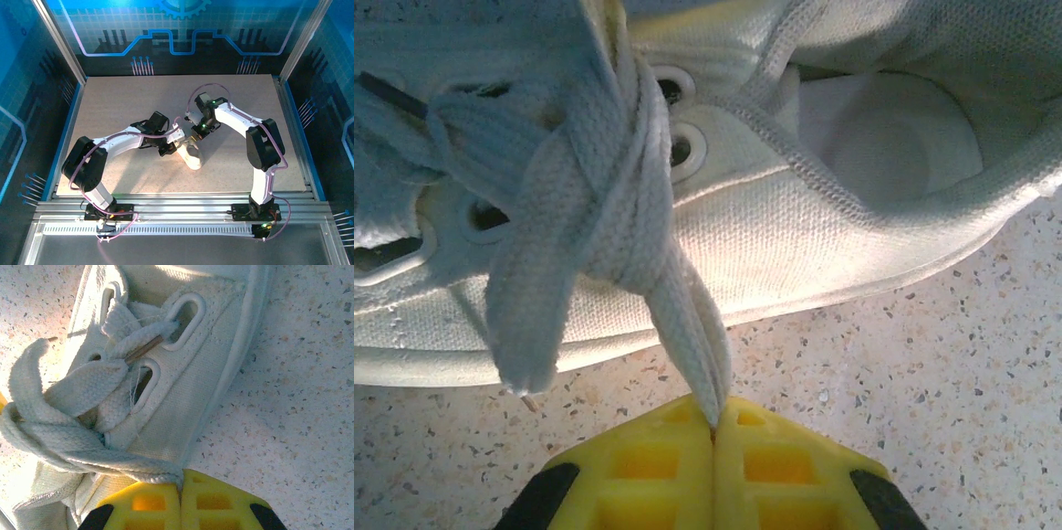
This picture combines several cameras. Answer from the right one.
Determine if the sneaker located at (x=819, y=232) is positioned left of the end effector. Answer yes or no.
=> no
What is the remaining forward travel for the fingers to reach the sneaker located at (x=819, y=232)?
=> The sneaker located at (x=819, y=232): 1 centimeter.
